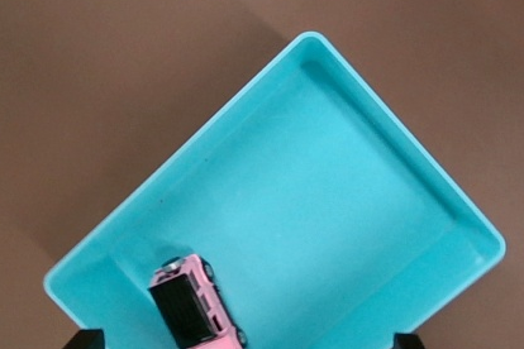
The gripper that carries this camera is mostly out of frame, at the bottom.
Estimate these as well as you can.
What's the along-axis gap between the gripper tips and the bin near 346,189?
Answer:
Only counting the approach direction, the bin near 346,189 is forward of the fingertip plane by 313mm.
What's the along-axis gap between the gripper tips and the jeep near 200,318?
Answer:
Only counting the approach direction, the jeep near 200,318 is forward of the fingertip plane by 272mm.
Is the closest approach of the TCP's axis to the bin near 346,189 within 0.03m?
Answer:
No
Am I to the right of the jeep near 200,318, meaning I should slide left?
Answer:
Yes
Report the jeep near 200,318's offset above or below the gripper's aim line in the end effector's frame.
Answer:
For the arm to point straight at the jeep near 200,318, its up/down shift in the gripper's own frame is 112mm down.
